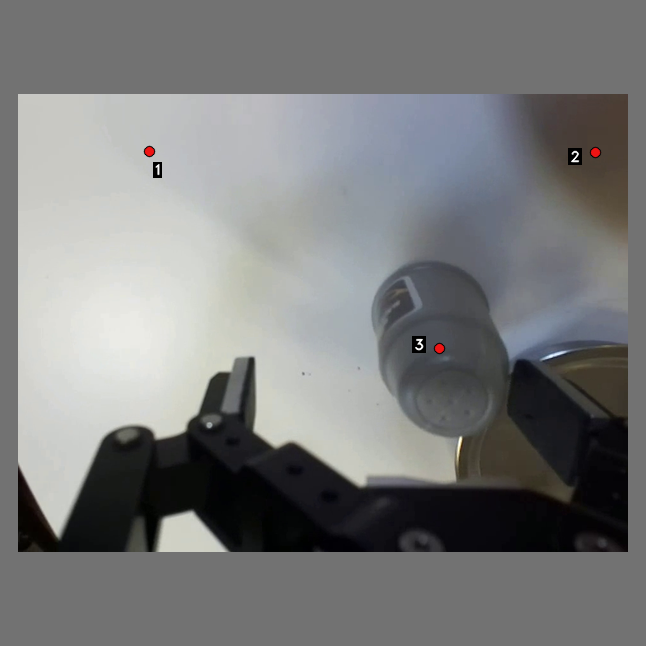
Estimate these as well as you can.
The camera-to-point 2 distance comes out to 6.8 inches.
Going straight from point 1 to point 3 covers 5.8 inches.
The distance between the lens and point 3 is 5.6 inches.
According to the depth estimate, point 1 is 7.7 inches from the camera.
